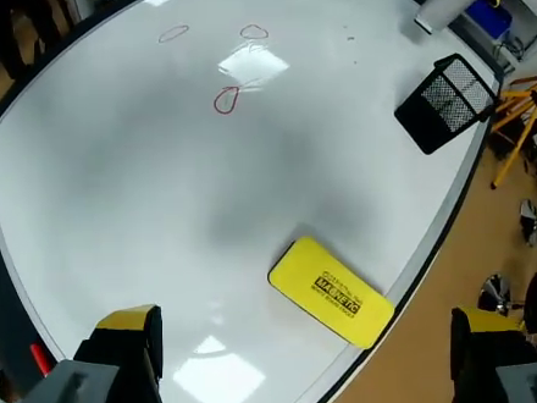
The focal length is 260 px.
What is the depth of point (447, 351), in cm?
103.0
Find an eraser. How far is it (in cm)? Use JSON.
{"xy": [331, 292], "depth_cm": 19.8}
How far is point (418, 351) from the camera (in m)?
1.001
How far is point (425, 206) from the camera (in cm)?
27.4
